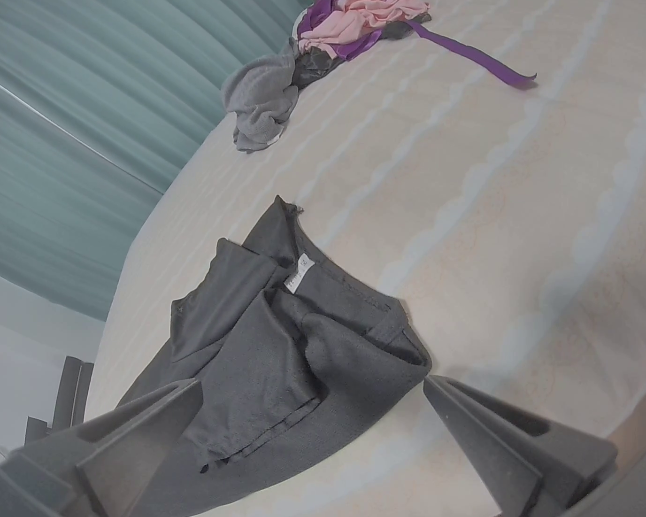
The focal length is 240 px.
Operator: Of the point at (239, 100) and the point at (390, 427), which one is farther from the camera?
Robot: point at (239, 100)
Operator: how far is it the point at (116, 161) to the point at (239, 100)
[mm] Just the number.
Robot: 1490
Operator: Checking: how far is the point at (134, 278) from my camera right now (mm)? Just the number.
Robot: 694
Operator: For this image, is the camera closer to the point at (116, 161) or not, when compared with the point at (354, 319)?
Robot: no
Operator: Tell me which of the point at (145, 312) and the point at (324, 97) is more distant from the lens.
Robot: point at (145, 312)
